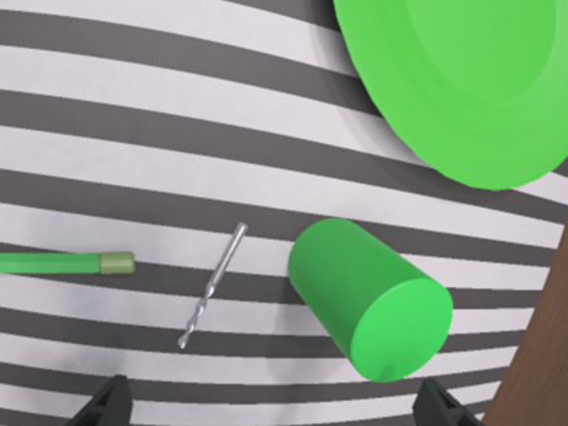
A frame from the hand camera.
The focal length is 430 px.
Input: I need the actual distance from the pencil seen at 1,262 to the point at 436,203, not the on-screen one. Say it as you would aloud.
Output: Nineteen centimetres
Input: what is distance of the point at 209,234 to the camera
Say it as you would aloud.
Output: Seventeen centimetres
Input: Find the distance between the plate seen at 473,23 and the camera. Say it as you would aloud.
Output: Seventeen centimetres
Input: distance from camera to the pencil seen at 1,262? Say it as you would aloud.
Output: Fourteen centimetres
